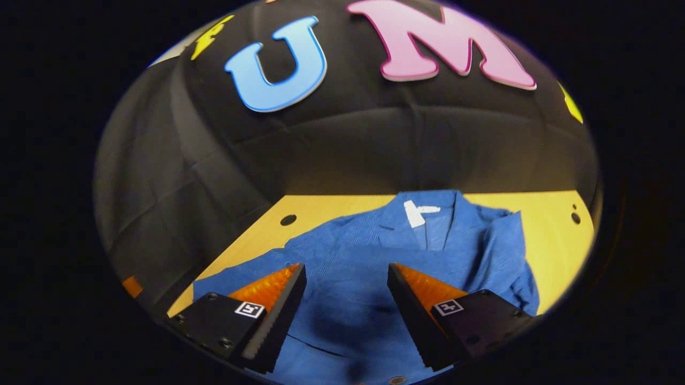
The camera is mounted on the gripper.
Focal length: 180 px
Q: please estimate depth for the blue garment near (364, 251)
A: 298 mm
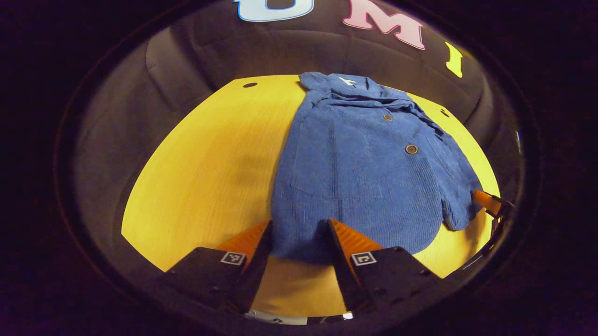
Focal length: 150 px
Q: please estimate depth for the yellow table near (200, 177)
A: 190 mm
